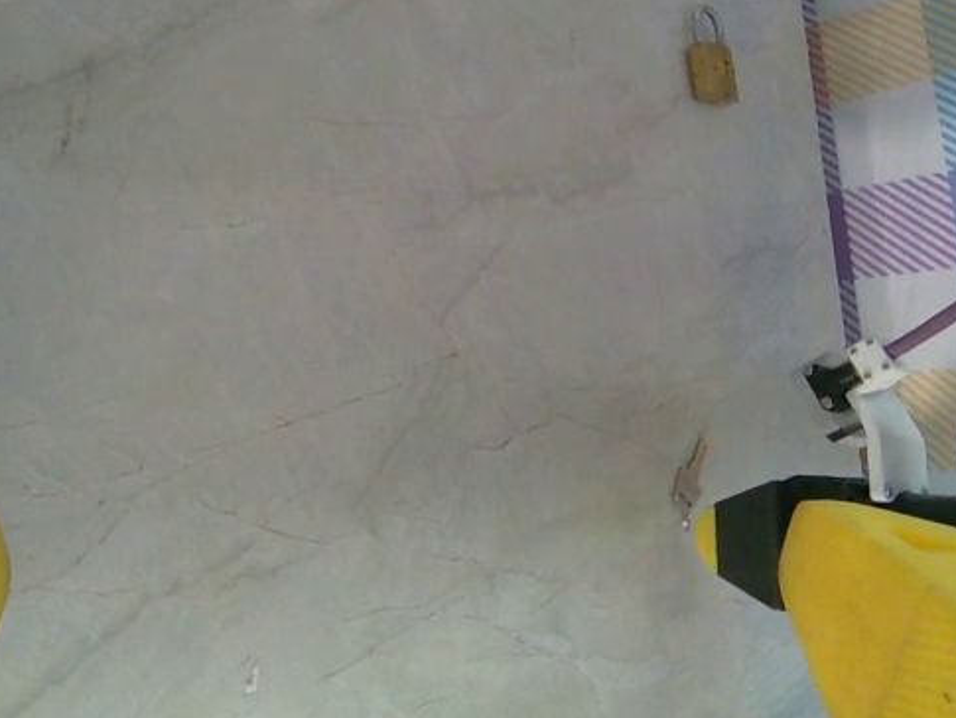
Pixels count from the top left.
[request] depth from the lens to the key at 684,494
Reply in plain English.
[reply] That's 47.4 centimeters.
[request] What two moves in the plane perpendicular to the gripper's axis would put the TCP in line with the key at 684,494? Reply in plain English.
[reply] It's 18.4 centimeters right and 27.0 centimeters down in the gripper's frame.
